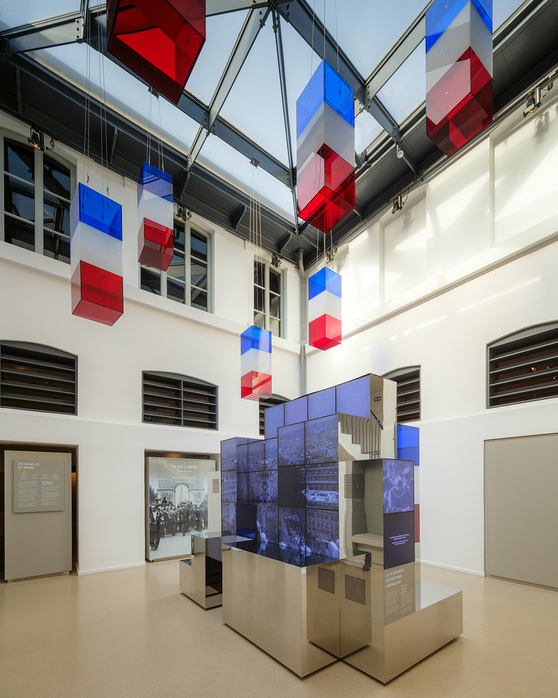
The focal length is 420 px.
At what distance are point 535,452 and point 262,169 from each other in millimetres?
8805

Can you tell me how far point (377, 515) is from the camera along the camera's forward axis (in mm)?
4292

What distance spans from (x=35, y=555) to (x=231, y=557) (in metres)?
4.95

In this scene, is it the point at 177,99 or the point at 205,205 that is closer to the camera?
the point at 177,99

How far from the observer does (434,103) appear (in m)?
4.14

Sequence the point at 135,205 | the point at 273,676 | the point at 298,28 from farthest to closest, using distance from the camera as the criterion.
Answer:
1. the point at 135,205
2. the point at 298,28
3. the point at 273,676

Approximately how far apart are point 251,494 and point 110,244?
4.28m

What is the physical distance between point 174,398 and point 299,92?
290 inches

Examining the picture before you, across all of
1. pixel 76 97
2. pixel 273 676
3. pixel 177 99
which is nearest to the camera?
pixel 177 99

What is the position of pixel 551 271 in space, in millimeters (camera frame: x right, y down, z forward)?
(4930, -1407, 7662)

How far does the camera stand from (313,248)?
14.3m

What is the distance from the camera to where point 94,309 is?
19.1 feet

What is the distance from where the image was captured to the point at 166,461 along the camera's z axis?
9975 mm

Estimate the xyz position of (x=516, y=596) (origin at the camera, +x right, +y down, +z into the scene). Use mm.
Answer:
(3750, 3918, 6707)

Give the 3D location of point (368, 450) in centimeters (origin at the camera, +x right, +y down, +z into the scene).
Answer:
(102, 116, 483)

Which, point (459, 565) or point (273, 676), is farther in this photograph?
point (459, 565)

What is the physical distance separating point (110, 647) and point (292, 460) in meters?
2.94

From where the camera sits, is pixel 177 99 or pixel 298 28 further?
pixel 298 28

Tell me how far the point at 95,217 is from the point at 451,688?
21.9 feet

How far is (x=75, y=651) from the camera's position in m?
4.75

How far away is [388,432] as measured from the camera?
5.62m

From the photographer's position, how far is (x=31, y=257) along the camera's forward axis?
8437 millimetres

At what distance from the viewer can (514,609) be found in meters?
6.09
